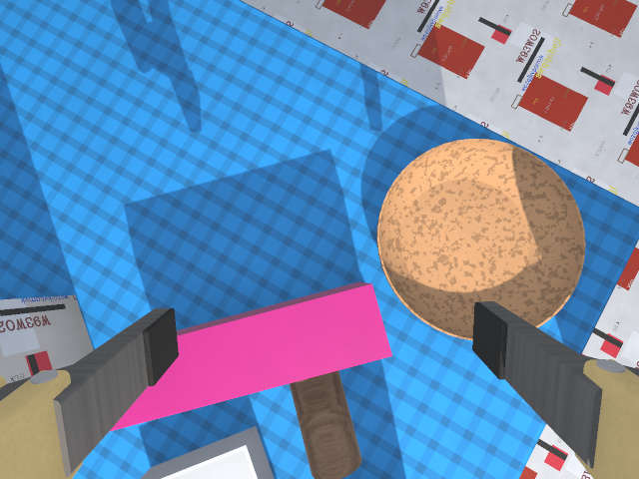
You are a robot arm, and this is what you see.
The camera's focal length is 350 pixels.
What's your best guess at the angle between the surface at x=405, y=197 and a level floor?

35°

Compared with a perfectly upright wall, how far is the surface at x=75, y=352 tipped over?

0°

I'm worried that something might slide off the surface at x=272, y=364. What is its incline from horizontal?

0°

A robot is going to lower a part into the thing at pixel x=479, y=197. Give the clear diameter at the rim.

11.5 centimetres

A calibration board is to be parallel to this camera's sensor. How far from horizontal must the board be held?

7°

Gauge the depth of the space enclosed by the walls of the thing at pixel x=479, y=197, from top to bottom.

2.3 centimetres

